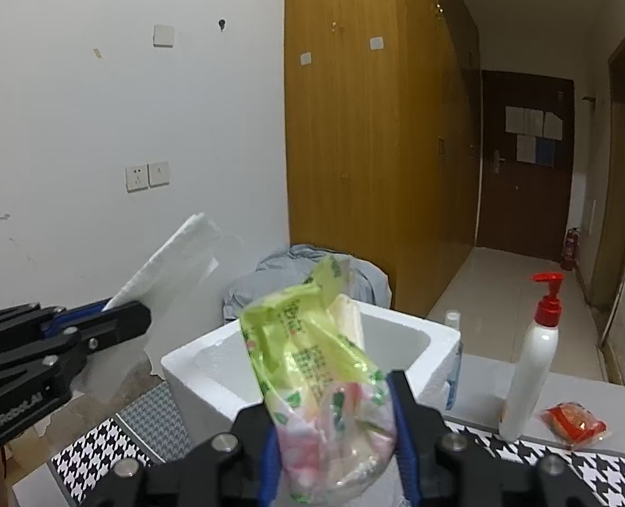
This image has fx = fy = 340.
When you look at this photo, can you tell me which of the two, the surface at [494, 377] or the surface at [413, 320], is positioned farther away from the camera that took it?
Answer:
The surface at [494, 377]
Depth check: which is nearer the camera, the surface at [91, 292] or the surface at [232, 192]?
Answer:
The surface at [91, 292]
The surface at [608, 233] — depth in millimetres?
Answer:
1829 mm
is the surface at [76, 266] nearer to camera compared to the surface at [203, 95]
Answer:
Yes
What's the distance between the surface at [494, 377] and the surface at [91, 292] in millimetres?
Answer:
1118 mm
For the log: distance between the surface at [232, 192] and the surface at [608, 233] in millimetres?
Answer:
2616 mm
